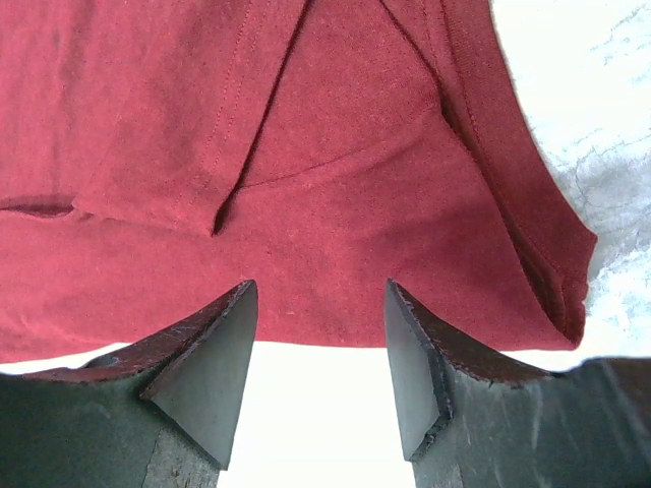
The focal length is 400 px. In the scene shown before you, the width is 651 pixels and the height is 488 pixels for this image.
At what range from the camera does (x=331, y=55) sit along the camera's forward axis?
176 mm

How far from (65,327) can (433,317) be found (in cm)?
32.4

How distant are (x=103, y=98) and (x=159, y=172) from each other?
70 millimetres

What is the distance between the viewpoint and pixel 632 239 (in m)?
0.150

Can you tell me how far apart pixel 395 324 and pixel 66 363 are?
33.2cm

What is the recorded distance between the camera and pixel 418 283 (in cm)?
18.1

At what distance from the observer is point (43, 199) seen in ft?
0.934

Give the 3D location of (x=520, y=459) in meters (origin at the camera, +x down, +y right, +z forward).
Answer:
(0.026, 0.022, 0.048)

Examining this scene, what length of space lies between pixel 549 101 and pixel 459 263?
7.1cm

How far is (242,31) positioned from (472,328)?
170 mm

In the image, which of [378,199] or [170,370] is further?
[378,199]

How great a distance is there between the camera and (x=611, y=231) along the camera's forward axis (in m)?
0.152

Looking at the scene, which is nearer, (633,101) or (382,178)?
(633,101)

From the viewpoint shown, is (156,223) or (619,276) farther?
(156,223)

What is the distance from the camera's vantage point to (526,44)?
148 millimetres

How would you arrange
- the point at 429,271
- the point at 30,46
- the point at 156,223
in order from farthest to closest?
1. the point at 30,46
2. the point at 156,223
3. the point at 429,271

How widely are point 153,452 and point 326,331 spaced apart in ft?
0.499

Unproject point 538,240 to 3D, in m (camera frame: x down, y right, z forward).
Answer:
(-0.001, 0.081, 0.158)

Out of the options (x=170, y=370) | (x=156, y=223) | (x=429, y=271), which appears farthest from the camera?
(x=156, y=223)

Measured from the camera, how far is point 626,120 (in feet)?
0.465

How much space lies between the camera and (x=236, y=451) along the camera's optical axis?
0.901 feet

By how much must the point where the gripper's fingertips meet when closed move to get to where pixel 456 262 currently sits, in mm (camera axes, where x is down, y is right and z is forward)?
(-10, 57, 21)

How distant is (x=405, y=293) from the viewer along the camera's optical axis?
0.130 metres

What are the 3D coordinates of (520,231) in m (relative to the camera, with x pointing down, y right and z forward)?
(-0.004, 0.075, 0.159)

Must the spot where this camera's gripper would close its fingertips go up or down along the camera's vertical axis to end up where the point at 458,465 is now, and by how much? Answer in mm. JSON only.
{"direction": "down", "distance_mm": 19}

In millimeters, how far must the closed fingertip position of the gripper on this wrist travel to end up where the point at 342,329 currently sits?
70

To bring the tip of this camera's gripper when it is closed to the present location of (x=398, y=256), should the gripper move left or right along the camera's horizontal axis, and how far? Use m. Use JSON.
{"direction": "right", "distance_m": 0.035}
